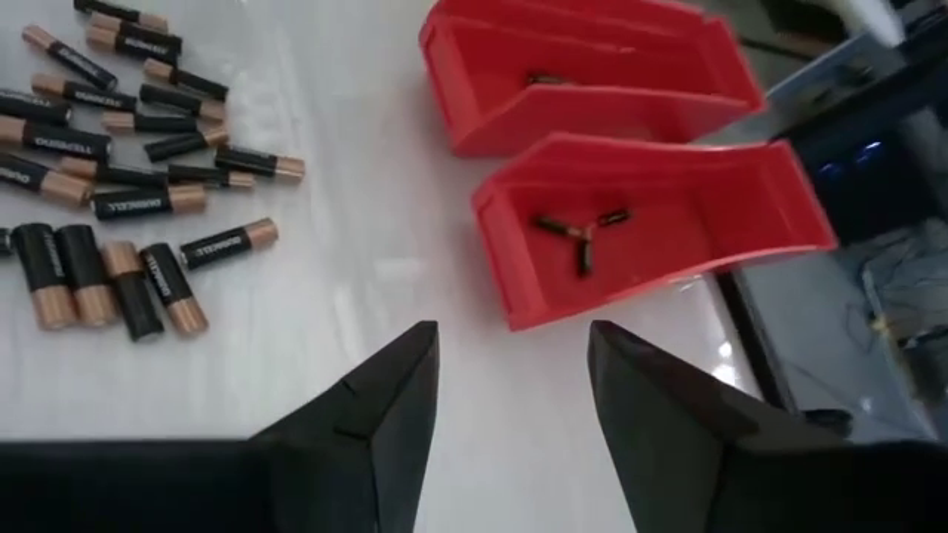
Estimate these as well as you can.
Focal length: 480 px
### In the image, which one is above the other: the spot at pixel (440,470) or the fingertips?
the fingertips

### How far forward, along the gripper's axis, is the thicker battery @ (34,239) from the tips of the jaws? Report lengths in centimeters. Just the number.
10.8

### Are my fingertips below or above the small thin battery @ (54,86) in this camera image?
below

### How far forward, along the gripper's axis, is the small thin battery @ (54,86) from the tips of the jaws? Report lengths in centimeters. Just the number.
16.4

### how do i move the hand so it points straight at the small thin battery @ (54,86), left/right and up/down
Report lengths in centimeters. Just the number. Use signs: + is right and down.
[-22.5, -5.5]

